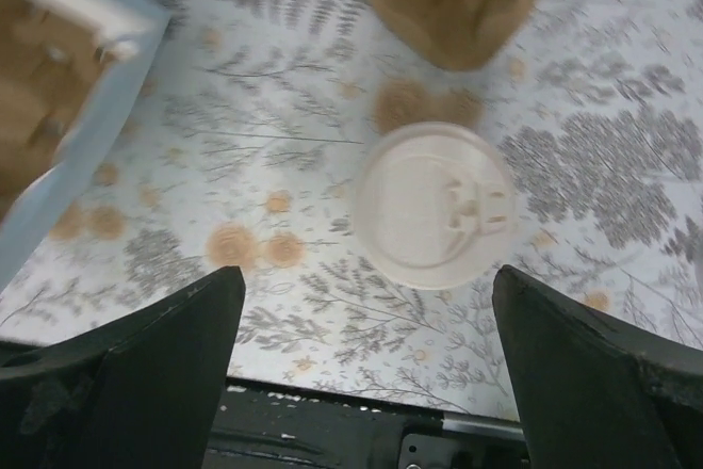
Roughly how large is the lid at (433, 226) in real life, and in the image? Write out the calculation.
Physical size ≈ 8.7 cm
Opposite edges: (433, 123), (433, 289)
Size in pixels = 289 - 123 = 166 px
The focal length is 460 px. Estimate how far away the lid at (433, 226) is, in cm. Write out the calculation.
Depth = focal length · physical size / size in pixels = 460 · 8.7 / 166 = 24.1 cm
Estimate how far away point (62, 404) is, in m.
0.06
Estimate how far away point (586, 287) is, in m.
0.36
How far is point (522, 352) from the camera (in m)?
0.12
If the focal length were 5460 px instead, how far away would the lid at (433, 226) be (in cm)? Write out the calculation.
Depth = focal length · physical size / size in pixels = 5460 · 8.7 / 166 = 286.2 cm
